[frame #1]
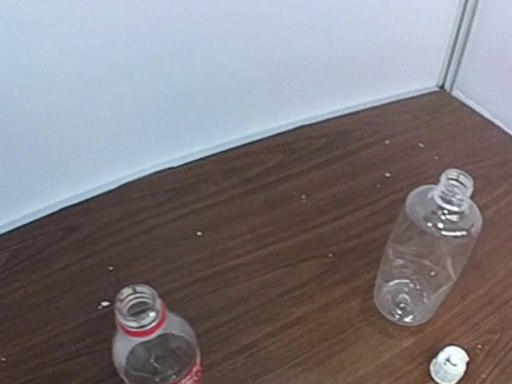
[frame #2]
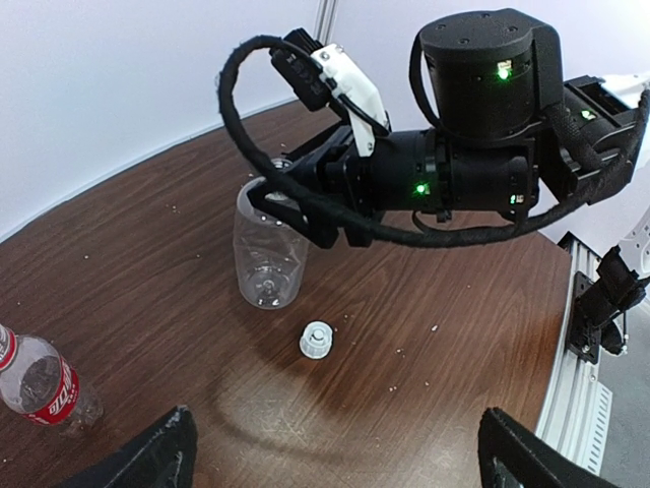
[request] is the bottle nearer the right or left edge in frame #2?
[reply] Left.
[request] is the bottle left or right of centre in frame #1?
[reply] Right.
